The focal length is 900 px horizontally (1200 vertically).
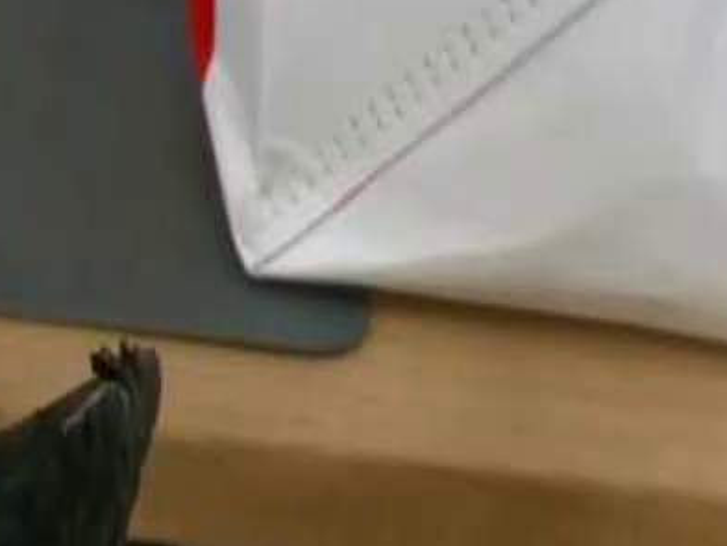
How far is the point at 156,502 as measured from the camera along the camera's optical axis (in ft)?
0.610

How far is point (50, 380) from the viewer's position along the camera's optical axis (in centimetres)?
18.8

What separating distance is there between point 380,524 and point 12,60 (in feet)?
0.614

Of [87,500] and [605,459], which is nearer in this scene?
[87,500]

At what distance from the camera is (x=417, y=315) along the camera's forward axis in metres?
0.228

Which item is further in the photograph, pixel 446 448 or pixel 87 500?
pixel 446 448

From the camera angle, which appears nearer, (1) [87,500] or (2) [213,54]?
(1) [87,500]

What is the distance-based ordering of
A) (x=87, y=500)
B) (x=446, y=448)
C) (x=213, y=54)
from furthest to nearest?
(x=213, y=54), (x=446, y=448), (x=87, y=500)

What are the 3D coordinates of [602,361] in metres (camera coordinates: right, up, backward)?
(0.061, -0.017, -0.226)

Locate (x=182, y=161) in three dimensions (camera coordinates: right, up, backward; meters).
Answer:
(-0.052, 0.023, -0.267)

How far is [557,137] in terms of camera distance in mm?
207

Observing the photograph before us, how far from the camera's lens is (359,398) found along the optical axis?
0.200 m

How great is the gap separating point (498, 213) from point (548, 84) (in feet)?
0.083

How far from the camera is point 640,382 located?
8.73 inches

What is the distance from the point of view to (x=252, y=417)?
0.190m

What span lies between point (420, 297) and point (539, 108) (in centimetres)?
5.0

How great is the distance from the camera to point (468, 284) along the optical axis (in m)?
0.220

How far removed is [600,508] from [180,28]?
0.226m

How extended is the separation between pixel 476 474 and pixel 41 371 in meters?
0.092

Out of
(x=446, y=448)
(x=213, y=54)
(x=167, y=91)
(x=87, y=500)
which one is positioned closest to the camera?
(x=87, y=500)

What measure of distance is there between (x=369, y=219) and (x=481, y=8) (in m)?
0.045

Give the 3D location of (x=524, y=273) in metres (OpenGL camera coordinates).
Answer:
(0.039, 0.000, -0.217)

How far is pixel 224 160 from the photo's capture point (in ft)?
0.739
